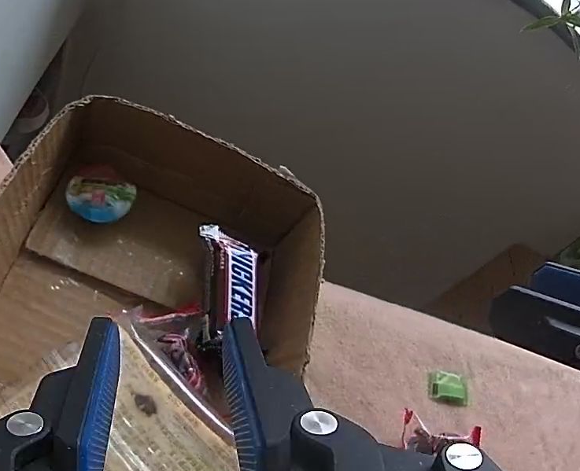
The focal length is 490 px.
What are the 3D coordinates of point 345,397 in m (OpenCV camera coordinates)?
(0.041, 0.109, 0.316)

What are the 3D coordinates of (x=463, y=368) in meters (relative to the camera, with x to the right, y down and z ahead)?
(0.153, 0.112, 0.388)

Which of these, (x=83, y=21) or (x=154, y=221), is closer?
(x=154, y=221)

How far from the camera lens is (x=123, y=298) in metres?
0.27

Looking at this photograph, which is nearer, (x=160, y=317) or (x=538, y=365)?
(x=160, y=317)

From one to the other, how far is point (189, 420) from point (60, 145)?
17.6cm

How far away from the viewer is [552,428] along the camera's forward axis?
41.4 centimetres

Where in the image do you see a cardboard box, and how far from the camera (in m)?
(291, 252), 0.314 m

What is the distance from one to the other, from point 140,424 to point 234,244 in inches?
4.77

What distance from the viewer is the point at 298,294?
28.2cm

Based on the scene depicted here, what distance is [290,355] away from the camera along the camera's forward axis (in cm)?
25.7

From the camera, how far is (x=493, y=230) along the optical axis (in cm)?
99.5

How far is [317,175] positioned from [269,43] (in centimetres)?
28.3

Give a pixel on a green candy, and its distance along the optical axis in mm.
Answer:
(448, 387), 363 mm

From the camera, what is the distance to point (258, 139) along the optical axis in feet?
2.64

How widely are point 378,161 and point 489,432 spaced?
0.55 metres

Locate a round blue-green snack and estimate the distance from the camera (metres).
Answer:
[100,194], 0.272 metres

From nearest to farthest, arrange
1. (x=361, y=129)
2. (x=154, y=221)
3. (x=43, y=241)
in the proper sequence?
1. (x=43, y=241)
2. (x=154, y=221)
3. (x=361, y=129)

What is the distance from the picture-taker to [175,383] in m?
0.20

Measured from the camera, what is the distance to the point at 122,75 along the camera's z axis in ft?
2.28
